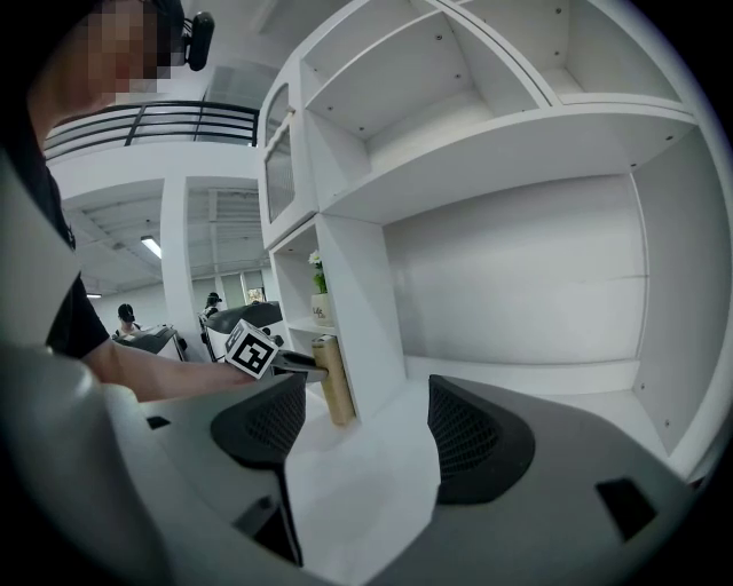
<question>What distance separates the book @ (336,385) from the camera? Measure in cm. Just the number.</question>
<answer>35.6</answer>
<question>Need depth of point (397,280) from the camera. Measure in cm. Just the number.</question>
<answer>56.0</answer>
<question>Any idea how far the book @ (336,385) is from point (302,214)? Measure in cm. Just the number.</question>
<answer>38.1</answer>
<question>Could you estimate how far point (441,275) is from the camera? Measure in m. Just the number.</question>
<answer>0.465</answer>
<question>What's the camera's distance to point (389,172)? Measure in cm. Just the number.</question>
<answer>22.3</answer>
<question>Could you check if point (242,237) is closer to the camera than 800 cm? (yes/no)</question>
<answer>yes</answer>
